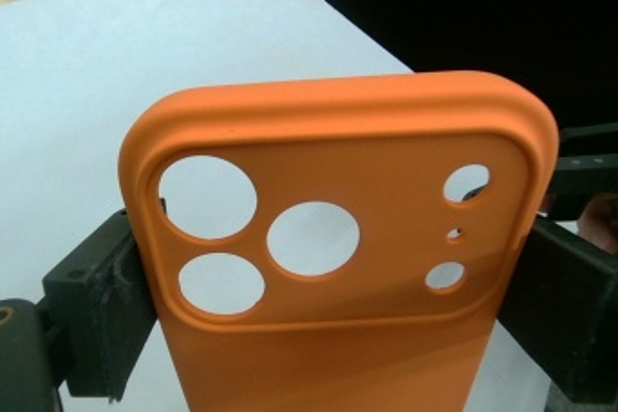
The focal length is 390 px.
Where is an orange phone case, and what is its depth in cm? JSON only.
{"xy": [351, 355], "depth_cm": 9.1}
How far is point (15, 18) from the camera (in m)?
0.299
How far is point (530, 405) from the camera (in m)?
0.271
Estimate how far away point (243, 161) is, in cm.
6.9
